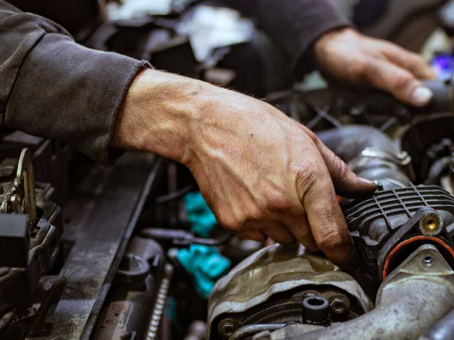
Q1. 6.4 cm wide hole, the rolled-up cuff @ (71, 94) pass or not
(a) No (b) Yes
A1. a

